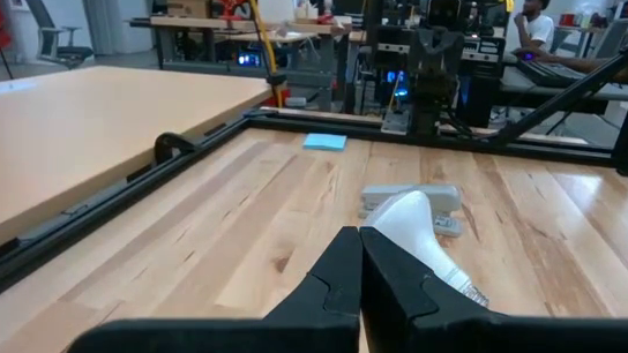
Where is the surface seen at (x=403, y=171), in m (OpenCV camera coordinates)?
(0.136, -0.008, 0.564)

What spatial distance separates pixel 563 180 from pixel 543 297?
0.992 feet

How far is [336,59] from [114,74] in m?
1.318

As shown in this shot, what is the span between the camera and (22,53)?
376.9 cm

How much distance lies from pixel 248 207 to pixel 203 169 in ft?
0.455

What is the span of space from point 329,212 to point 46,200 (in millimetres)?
334

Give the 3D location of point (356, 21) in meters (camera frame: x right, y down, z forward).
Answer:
(0.228, -0.837, 2.020)

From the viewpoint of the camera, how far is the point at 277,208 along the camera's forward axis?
456 mm

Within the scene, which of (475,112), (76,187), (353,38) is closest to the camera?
(76,187)

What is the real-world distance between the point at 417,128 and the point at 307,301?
0.653m

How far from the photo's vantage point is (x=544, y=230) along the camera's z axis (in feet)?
1.382

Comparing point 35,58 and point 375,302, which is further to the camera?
point 35,58

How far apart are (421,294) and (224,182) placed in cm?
46.9

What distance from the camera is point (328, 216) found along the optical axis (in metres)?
0.441

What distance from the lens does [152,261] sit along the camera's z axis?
0.363 metres

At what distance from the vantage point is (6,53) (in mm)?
3734

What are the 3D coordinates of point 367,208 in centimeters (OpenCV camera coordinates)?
(6.3, 3.7, 43.9)

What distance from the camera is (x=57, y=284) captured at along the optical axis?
0.344 metres

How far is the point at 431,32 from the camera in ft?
1.775

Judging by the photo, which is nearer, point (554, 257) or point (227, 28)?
point (554, 257)

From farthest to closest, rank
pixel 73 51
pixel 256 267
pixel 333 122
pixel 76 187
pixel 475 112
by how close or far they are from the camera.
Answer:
pixel 73 51 → pixel 475 112 → pixel 333 122 → pixel 76 187 → pixel 256 267

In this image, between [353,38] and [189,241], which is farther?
[353,38]

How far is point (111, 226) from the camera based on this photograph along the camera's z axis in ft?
1.380
